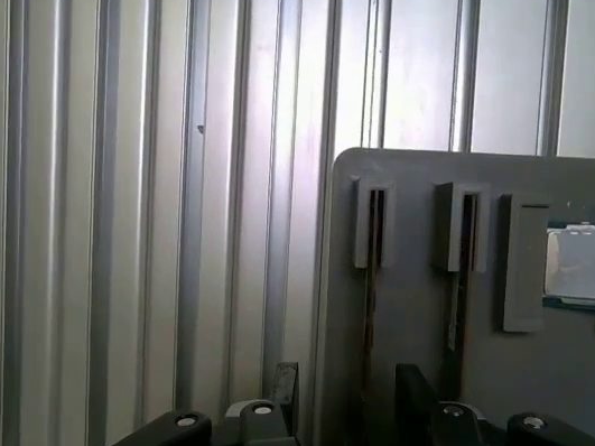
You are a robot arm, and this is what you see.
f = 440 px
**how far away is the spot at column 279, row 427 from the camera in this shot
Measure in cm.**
The camera is 9.9 cm from the spot at column 279, row 427.

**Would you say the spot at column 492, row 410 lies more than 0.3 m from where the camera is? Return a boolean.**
False

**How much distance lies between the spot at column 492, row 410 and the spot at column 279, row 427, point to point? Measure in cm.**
It's about 13.1 cm.

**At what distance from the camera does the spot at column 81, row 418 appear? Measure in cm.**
20.3 cm from the camera.

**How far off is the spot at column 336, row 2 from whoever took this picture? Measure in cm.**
About 19.7 cm from the camera.

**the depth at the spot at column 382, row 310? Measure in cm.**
Somewhere near 18.9 cm.

